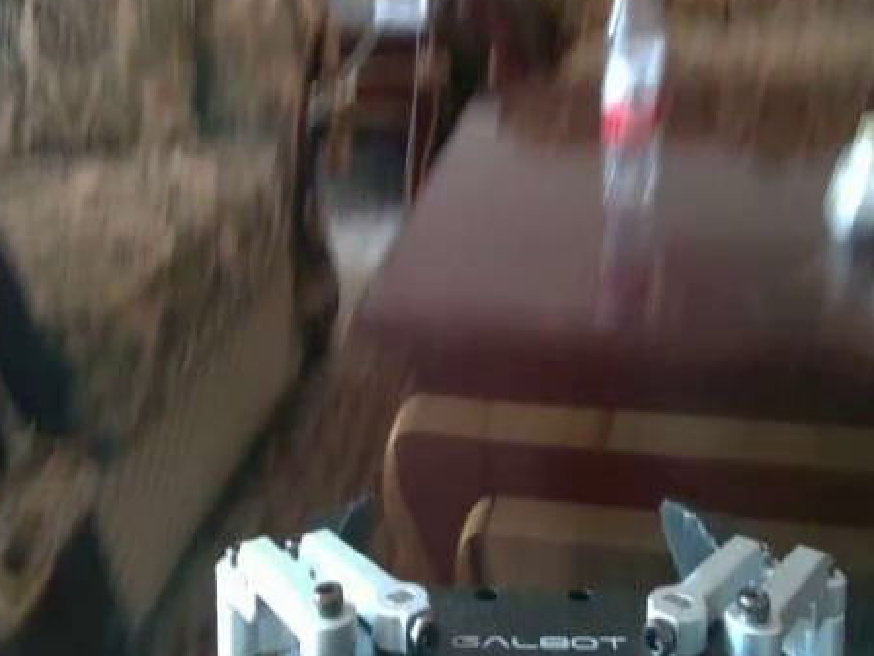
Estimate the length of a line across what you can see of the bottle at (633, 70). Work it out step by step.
Physical size ≈ 6.2 cm
Endpoints: (606, 70), (665, 72)
Size in the image = √((665 - 606)² + (72 - 70)²) = 59 px
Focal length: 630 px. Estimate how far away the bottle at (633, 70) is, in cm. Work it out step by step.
Distance = focal length × physical size / size in the image = 630 × 6.2 / 59 = 66.2 cm
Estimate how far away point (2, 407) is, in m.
0.653
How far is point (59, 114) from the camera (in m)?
1.169
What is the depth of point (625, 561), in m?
0.631
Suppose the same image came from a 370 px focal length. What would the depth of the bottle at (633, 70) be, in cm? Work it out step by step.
Distance = focal length × physical size / size in the image = 370 × 6.2 / 59 = 38.9 cm
